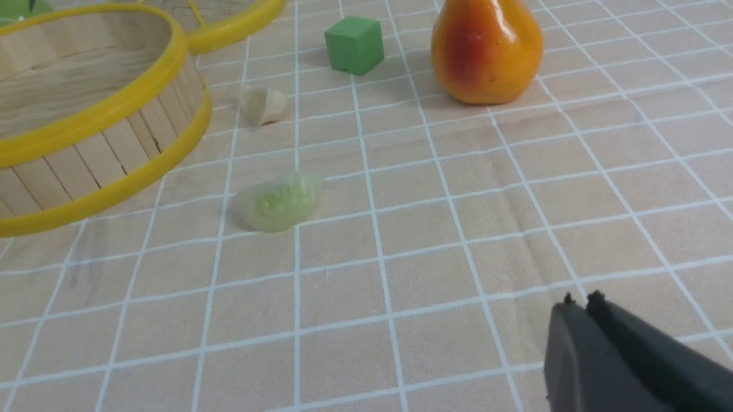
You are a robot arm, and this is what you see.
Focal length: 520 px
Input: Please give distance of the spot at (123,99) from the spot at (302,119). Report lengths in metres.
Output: 0.127 meters
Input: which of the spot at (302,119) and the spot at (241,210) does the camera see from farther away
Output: the spot at (302,119)
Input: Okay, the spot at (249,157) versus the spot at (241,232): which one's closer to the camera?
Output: the spot at (241,232)
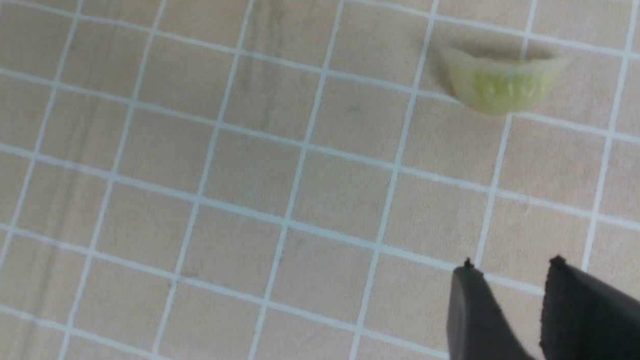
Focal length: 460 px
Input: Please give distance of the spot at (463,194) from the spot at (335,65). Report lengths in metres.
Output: 0.095 meters
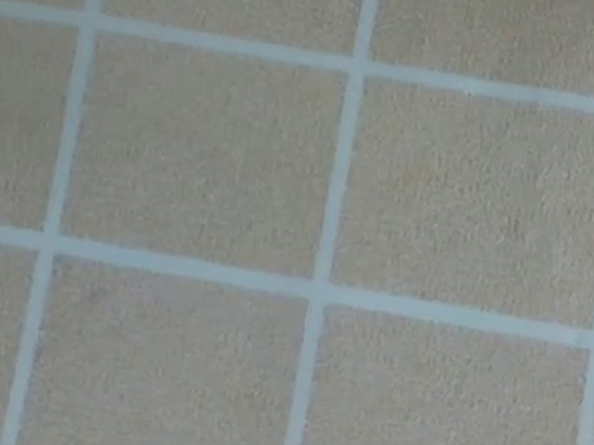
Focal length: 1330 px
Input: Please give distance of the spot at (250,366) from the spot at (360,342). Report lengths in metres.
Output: 0.020 meters
